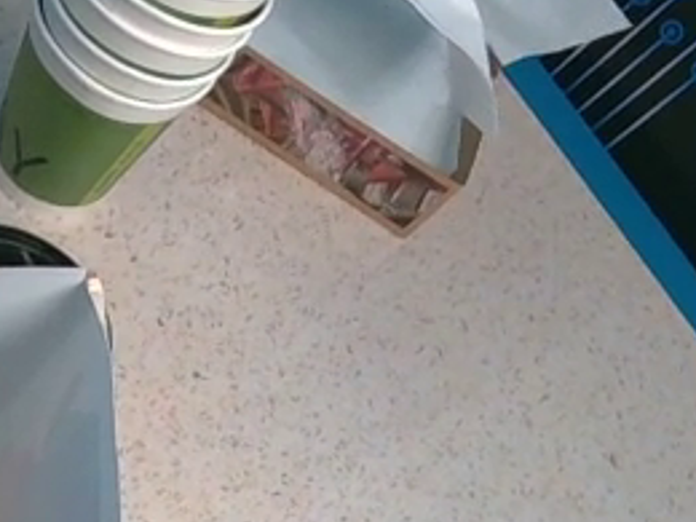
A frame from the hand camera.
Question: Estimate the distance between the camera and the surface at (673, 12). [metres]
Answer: The distance from the camera to the surface at (673, 12) is 0.784 m.

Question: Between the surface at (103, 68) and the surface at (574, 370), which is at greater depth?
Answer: Of the surface at (103, 68) and the surface at (574, 370), the one with the larger depth is the surface at (574, 370).

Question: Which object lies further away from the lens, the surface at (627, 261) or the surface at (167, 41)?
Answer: From the camera's viewpoint, the farther of the surface at (627, 261) and the surface at (167, 41) is the surface at (627, 261).

